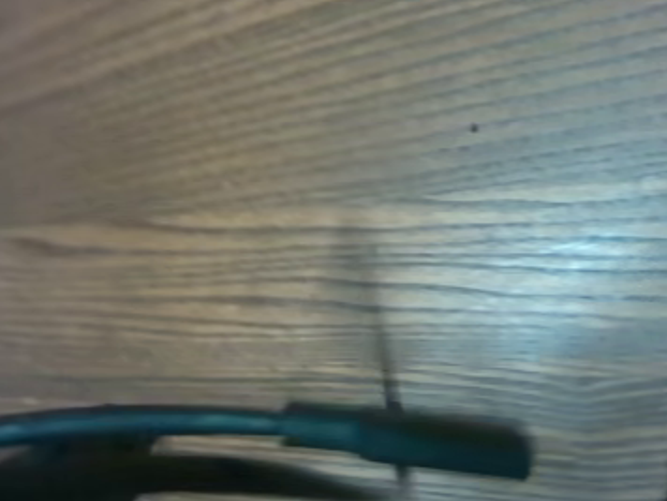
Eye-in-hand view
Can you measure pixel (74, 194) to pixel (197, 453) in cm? Approx. 14.2 cm
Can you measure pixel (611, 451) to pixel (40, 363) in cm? Approx. 25.8 cm
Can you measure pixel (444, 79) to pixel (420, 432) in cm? Approx. 14.4 cm
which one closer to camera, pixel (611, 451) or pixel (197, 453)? Pixel (611, 451)
